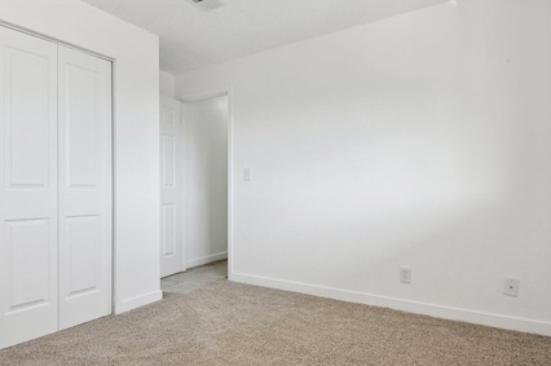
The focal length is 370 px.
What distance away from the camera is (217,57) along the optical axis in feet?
12.4

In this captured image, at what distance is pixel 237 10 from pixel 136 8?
754 mm

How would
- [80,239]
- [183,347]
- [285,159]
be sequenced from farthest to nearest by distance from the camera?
[285,159]
[80,239]
[183,347]

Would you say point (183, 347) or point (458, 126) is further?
point (458, 126)

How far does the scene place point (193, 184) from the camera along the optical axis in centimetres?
441

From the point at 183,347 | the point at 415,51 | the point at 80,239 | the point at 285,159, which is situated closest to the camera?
the point at 183,347

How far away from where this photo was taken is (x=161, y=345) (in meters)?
2.10

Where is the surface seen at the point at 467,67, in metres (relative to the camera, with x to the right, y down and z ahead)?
(1.34, -0.81, 2.78)

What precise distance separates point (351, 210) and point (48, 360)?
242cm

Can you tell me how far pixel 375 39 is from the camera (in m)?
3.12

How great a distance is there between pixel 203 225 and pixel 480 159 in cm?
309

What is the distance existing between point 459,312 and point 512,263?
489mm

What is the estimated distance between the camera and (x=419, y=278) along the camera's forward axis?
9.46ft

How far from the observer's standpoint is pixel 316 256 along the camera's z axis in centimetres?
333

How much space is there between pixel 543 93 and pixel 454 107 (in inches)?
19.4

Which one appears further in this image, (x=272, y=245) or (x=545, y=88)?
(x=272, y=245)

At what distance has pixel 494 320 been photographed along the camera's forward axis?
8.61 feet

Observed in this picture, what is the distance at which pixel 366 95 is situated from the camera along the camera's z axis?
3.14 metres

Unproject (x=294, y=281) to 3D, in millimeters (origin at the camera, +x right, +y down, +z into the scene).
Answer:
(160, 928, 3437)

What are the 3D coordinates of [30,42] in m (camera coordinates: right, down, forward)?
(-1.57, -0.90, 2.21)

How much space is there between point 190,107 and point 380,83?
228cm

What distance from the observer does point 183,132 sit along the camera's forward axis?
13.9 feet

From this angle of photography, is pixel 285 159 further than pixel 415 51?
Yes
